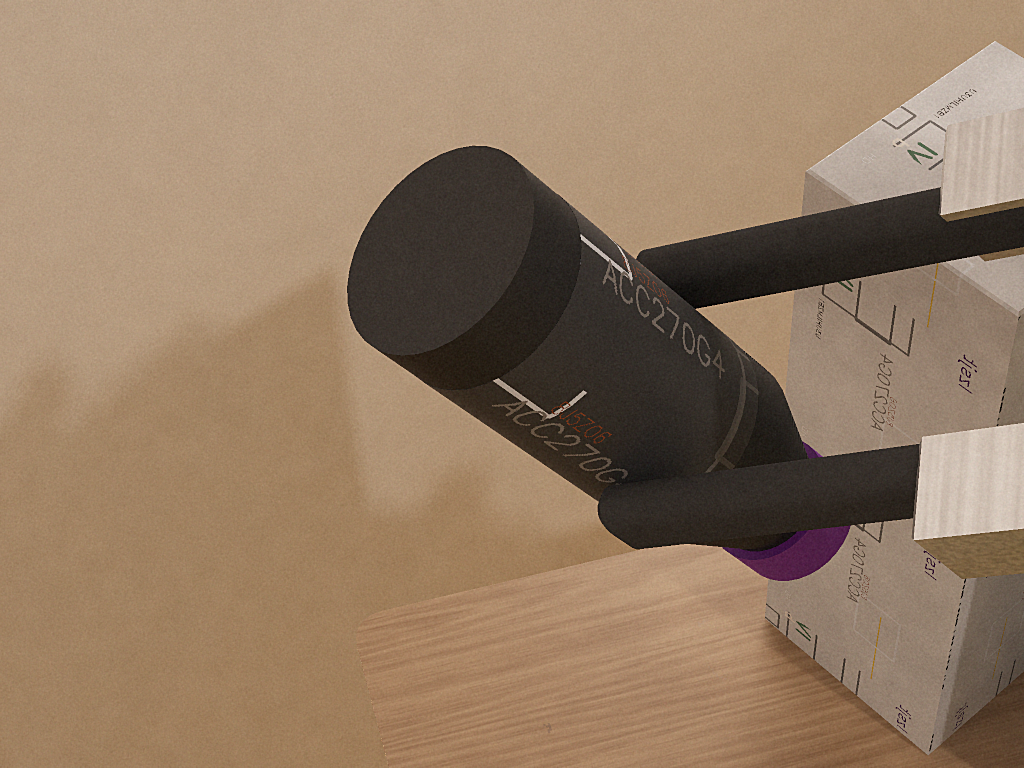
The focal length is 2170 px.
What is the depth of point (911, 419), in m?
0.581
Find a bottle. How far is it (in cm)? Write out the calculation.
Location: (567, 342)
Edges: (381, 202), (709, 471)
Size in the image = sqrt((709 - 381)^2 + (471 - 202)^2) = 424 px
Real size ≈ 8.5 cm
Depth = focal length * real size / size in the image = 2170 * 8.5 / 424 = 43.5 cm
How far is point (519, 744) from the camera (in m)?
0.681
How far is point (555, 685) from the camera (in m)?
0.695
